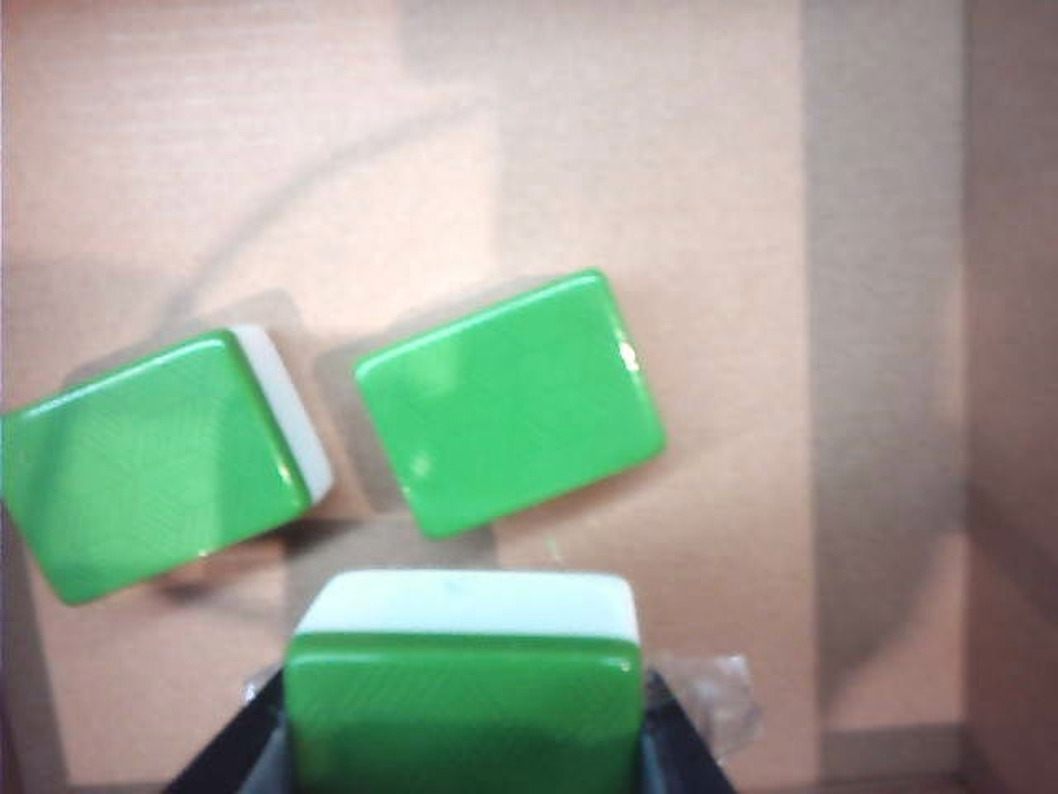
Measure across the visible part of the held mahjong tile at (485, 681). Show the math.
Real span ≈ 4.0 cm
Edge pixels: (285, 681), (642, 681)
Span in pixels = 642 - 285 = 357 px
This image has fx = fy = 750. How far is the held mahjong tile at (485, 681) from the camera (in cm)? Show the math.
Depth = focal length * real span / span in pixels = 750 * 4.0 / 357 = 8.4 cm
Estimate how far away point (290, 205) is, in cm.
13.8
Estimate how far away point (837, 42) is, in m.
0.138
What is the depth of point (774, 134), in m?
0.140
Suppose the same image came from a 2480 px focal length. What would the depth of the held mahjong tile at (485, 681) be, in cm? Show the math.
Depth = focal length * real span / span in pixels = 2480 * 4.0 / 357 = 27.8 cm
